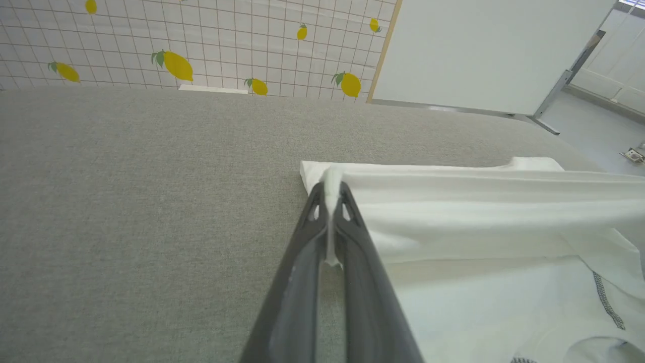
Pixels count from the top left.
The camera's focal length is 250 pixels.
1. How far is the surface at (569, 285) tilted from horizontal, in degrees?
0
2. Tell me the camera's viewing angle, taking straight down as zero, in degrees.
47
